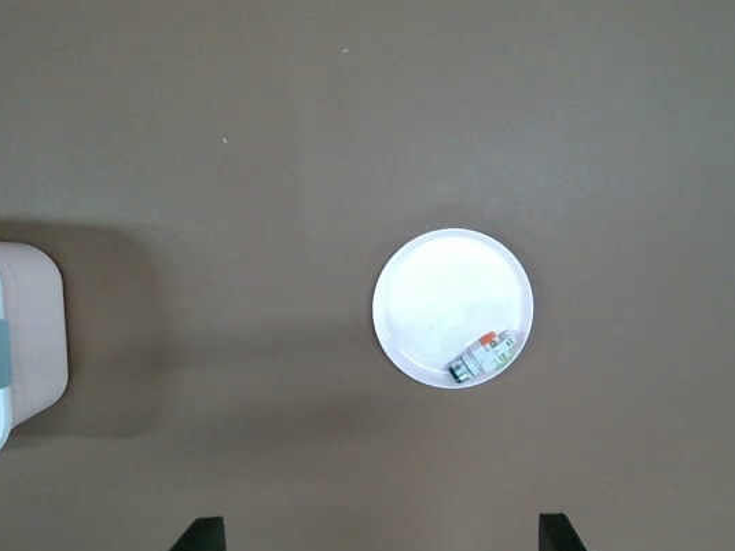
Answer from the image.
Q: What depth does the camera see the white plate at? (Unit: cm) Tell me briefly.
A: I'd say 61.8 centimeters.
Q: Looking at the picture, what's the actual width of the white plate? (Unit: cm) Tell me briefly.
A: 18.3 centimeters wide.
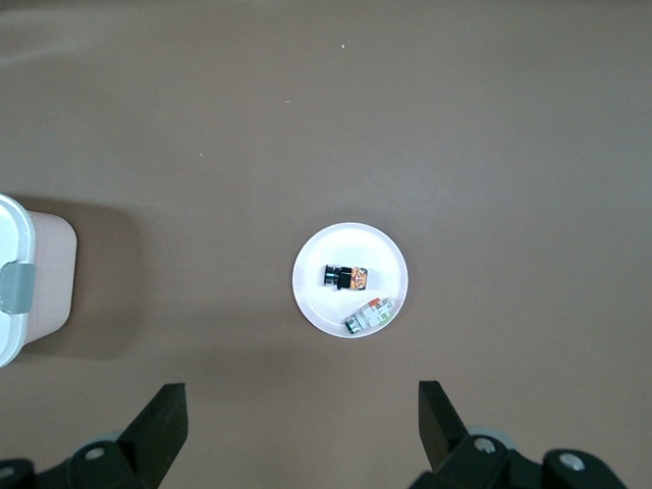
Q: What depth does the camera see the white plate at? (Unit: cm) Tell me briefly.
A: I'd say 64.3 centimeters.
